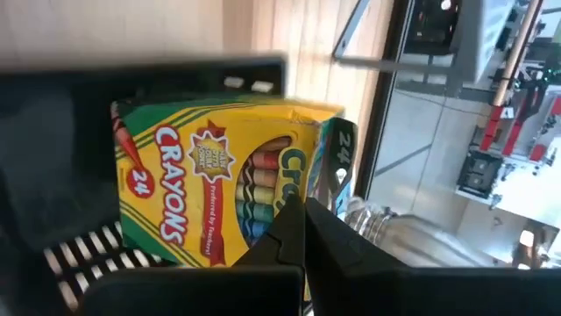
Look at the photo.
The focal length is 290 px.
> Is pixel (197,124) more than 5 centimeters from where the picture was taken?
Yes.
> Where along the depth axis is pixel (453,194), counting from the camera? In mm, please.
Pixel (453,194) has a depth from the camera of 3695 millimeters.
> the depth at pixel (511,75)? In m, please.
Pixel (511,75) lies at roughly 1.939 meters from the camera.
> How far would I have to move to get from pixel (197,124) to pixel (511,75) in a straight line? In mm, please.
From pixel (197,124) to pixel (511,75) it is 2516 millimeters.
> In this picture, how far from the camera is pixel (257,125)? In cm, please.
From the lens, pixel (257,125) is about 10.5 centimeters away.
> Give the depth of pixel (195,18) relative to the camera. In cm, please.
Pixel (195,18) is at a depth of 17.6 centimeters.
